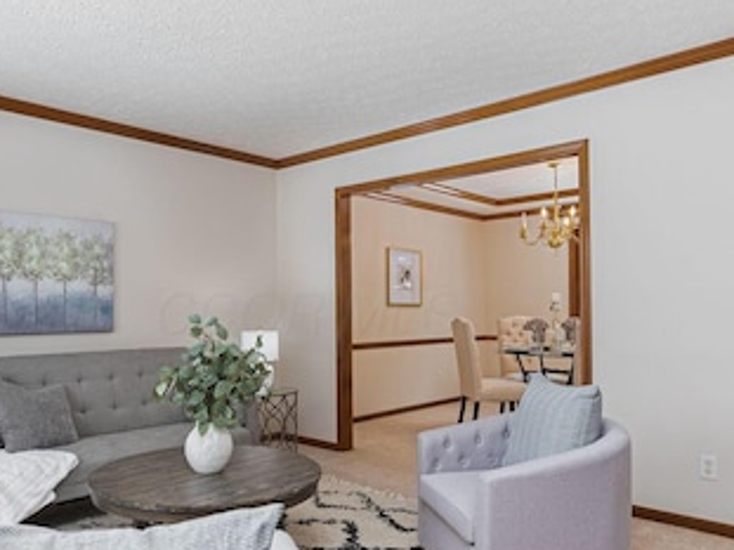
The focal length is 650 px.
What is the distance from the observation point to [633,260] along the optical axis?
3.74 meters

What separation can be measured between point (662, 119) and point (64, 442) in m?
3.62

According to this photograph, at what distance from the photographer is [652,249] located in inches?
145

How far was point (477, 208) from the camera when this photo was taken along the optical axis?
8.03 m

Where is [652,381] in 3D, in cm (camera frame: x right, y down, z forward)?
(153, 59, 364)

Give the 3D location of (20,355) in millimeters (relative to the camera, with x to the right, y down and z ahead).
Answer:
(-2120, 493, 3722)

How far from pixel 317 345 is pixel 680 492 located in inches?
109

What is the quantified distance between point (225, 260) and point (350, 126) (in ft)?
4.72

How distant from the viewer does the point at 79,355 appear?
12.5 feet

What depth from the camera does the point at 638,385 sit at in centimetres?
369

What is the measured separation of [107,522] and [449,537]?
1873mm

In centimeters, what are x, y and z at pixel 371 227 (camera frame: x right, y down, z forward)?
(2, -46, 658)

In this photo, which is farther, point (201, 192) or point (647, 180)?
point (201, 192)

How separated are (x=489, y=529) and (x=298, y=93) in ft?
9.01

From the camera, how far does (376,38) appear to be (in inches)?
127

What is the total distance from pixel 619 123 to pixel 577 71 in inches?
14.7

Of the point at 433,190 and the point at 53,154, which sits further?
the point at 433,190

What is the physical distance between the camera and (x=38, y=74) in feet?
11.3

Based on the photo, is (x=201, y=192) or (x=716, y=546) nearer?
(x=716, y=546)

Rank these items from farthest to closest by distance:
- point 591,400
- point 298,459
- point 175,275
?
point 175,275 → point 298,459 → point 591,400

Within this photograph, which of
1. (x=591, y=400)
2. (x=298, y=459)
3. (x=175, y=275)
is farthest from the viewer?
(x=175, y=275)

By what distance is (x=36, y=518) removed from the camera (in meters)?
3.25

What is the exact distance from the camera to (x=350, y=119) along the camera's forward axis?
4.54 metres
